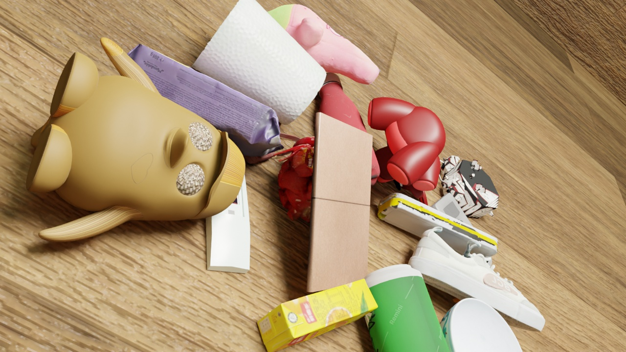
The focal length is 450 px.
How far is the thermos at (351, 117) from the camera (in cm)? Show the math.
Edge pixels: (323, 85), (378, 176)
Physical span parallel to the image plane ≈ 17.6 cm
Span in the image = √((378 - 323)² + (176 - 85)²) = 106 px
Distance from the camera = focal length · physical span / span in the image = 450 · 17.6 / 106 = 74.7 cm
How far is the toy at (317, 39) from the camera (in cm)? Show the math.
Edge pixels: (277, 7), (371, 83)
Physical span parallel to the image plane ≈ 20.3 cm
Span in the image = √((371 - 277)² + (83 - 7)²) = 121 px
Distance from the camera = focal length · physical span / span in the image = 450 · 20.3 / 121 = 75.5 cm
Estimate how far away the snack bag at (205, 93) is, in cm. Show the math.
Edge pixels: (138, 44), (280, 149)
Physical span parallel to the image plane ≈ 21.7 cm
Span in the image = √((280 - 138)² + (149 - 44)²) = 177 px
Distance from the camera = focal length · physical span / span in the image = 450 · 21.7 / 177 = 55.2 cm
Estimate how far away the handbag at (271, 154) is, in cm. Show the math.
Edge pixels: (248, 163), (292, 135)
Physical span parallel to the image plane ≈ 7.8 cm
Span in the image = √((292 - 248)² + (163 - 135)²) = 52 px
Distance from the camera = focal length · physical span / span in the image = 450 · 7.8 / 52 = 67.5 cm
